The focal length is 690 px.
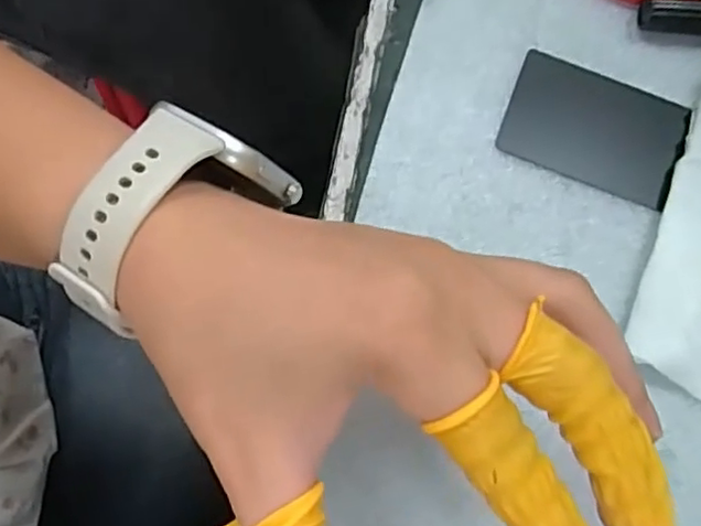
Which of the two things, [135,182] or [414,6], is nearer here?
[135,182]

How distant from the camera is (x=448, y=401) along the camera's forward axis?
0.147 m

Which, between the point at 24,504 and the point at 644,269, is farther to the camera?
the point at 24,504

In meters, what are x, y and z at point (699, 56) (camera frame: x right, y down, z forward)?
(0.156, -0.092, 0.311)

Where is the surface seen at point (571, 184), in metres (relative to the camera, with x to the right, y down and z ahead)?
(0.093, -0.033, 0.292)

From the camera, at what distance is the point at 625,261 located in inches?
11.11

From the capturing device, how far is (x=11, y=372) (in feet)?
1.080

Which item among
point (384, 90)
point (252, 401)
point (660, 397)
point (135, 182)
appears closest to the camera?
point (252, 401)

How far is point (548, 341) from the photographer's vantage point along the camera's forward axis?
0.159m

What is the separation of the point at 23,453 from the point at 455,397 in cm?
25.8

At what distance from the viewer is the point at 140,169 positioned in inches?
6.96

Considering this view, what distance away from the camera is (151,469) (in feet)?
1.284

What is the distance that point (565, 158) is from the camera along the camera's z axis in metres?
0.295

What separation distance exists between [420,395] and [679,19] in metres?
0.252

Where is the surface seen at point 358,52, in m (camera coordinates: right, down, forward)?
(0.004, -0.093, 0.308)

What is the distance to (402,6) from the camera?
31.2cm

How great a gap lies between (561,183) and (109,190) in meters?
0.190

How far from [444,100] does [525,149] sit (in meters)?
0.040

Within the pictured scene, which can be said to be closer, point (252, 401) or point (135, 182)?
point (252, 401)

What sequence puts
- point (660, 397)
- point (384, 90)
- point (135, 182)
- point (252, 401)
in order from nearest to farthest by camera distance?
point (252, 401)
point (135, 182)
point (660, 397)
point (384, 90)

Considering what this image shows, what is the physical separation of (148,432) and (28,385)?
7.5cm

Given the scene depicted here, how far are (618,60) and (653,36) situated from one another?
0.065 ft

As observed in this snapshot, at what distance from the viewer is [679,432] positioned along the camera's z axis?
266 mm
